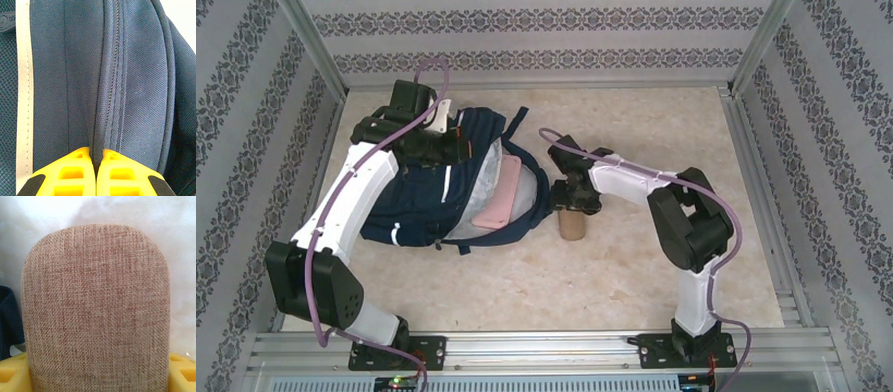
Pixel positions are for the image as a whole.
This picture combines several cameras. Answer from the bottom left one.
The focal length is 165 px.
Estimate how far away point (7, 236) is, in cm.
9.2
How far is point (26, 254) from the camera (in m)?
0.094
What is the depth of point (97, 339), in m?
0.061
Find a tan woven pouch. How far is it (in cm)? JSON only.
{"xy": [96, 313], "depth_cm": 6.1}
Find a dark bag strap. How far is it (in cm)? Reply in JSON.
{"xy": [4, 317], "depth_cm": 8.8}
